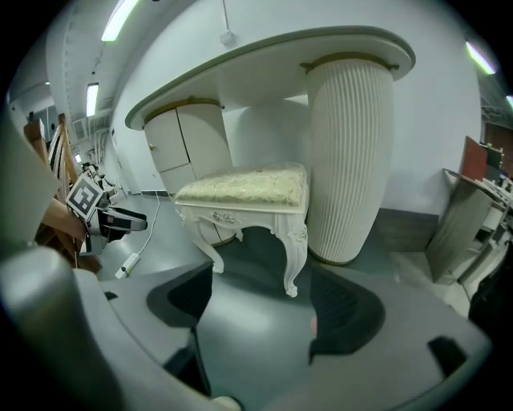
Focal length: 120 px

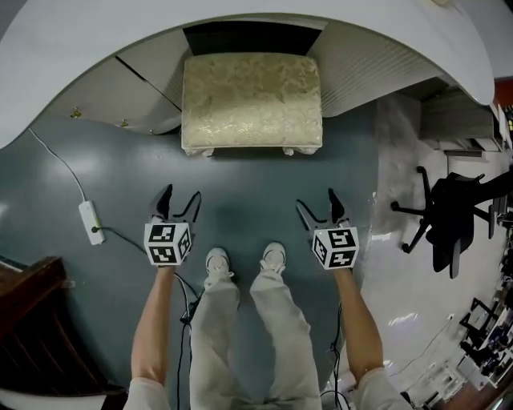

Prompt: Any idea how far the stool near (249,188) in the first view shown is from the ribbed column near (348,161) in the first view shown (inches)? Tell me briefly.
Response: Somewhere around 11.1 inches.

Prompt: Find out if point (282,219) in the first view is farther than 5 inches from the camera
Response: yep

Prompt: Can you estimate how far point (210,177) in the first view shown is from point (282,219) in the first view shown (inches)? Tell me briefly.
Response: It comes to 10.2 inches.

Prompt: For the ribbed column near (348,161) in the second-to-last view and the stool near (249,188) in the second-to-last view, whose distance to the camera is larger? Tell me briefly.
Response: It's the ribbed column.

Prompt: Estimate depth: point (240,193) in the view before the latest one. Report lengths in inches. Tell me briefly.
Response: Maybe 9.2 inches.

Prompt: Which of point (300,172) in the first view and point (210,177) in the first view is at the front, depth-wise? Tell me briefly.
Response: Point (300,172) in the first view is the nearer one.

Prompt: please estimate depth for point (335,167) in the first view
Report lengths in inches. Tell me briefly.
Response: The depth is 12.2 inches.

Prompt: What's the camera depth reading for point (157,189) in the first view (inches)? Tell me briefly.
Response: 71.3 inches, roughly.

